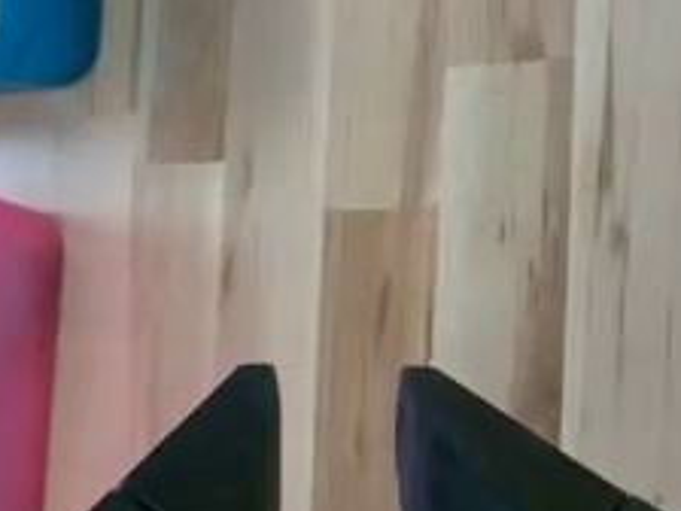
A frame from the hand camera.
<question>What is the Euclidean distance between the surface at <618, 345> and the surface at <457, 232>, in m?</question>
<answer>0.064</answer>
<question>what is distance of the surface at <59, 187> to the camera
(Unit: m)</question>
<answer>0.421</answer>
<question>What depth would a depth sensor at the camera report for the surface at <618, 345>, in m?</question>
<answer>0.318</answer>
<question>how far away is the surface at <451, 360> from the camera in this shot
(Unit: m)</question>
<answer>0.341</answer>
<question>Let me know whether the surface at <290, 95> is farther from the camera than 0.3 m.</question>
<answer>yes</answer>
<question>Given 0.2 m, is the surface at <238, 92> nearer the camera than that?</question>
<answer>no</answer>
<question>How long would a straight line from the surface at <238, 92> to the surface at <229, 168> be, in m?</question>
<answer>0.030</answer>
